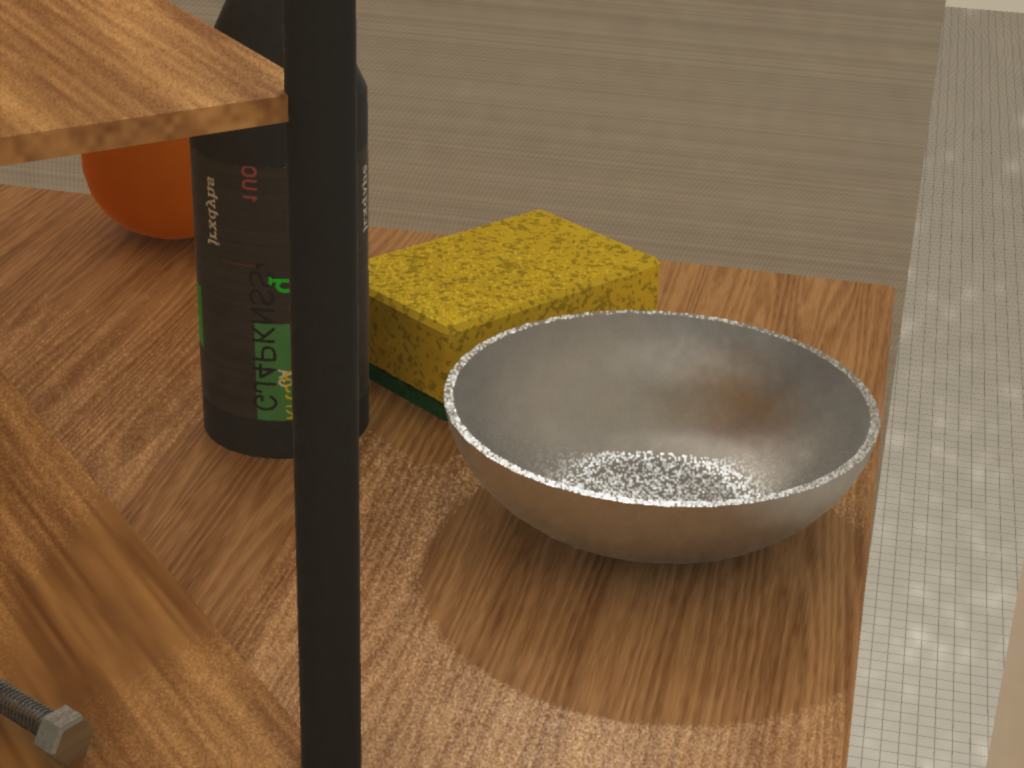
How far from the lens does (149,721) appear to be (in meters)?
0.485

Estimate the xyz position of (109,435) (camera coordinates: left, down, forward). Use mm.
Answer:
(142, 18, 641)

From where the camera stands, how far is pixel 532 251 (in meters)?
0.710

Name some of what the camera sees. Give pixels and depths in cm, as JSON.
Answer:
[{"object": "sponge", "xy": [490, 294], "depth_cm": 67.1}]

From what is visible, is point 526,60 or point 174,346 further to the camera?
point 526,60

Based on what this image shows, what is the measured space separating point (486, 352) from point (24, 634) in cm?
18.4

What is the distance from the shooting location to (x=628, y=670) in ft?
1.715

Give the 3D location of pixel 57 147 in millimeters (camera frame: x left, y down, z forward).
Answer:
(91, -47, 364)

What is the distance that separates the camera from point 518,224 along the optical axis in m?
0.736

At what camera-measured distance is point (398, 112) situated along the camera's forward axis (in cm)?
114.7

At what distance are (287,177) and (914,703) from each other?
179.3 centimetres

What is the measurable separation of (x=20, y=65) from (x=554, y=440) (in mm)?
275

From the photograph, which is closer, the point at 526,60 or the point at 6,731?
the point at 6,731

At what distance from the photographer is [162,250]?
2.614 ft

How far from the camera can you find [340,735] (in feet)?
1.502

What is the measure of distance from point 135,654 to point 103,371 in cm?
19.9

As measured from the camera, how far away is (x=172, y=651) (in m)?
0.514
